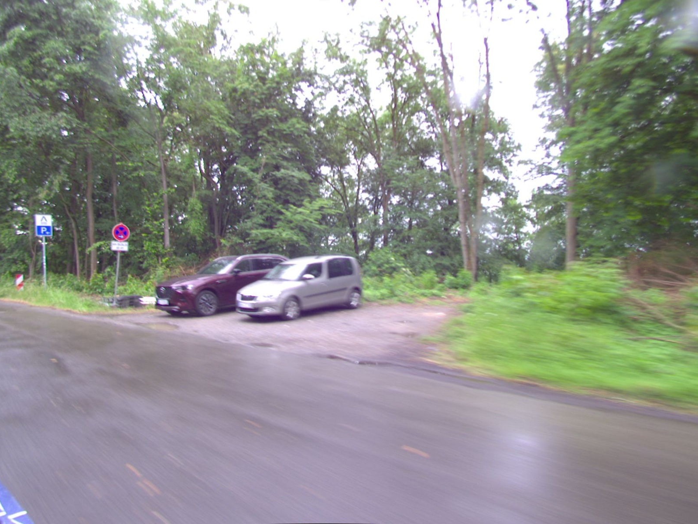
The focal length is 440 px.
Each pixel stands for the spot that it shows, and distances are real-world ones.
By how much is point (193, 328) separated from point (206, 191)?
24882 millimetres

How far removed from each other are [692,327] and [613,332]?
2.56 metres

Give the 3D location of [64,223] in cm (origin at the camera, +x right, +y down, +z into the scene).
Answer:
(-1980, -261, 2933)

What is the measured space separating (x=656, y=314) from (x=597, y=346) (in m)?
4.99

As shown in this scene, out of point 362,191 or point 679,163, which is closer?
point 679,163

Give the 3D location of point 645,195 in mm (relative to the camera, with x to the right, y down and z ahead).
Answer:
(12490, -2710, 19023)

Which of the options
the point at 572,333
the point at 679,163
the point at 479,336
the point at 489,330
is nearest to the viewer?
the point at 572,333

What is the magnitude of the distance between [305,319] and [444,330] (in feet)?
12.6

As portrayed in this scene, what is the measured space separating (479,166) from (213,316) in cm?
1784

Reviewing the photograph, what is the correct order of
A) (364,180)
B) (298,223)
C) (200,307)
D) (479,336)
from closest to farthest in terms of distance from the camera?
1. (479,336)
2. (200,307)
3. (298,223)
4. (364,180)

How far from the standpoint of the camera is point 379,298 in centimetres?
1516

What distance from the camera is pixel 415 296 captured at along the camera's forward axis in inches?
618

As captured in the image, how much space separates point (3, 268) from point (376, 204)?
101 ft

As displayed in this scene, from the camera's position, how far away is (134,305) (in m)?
15.3

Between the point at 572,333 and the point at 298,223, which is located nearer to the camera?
the point at 572,333

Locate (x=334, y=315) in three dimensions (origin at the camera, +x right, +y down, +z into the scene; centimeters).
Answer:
(-40, 144, 1204)

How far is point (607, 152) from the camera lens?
15735mm

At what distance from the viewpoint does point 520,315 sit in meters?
7.97

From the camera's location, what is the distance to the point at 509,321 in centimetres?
743

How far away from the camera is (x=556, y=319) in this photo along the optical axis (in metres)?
7.88

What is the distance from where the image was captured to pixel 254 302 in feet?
35.0

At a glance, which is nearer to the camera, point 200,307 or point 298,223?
point 200,307

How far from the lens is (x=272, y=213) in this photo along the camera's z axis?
24.7m
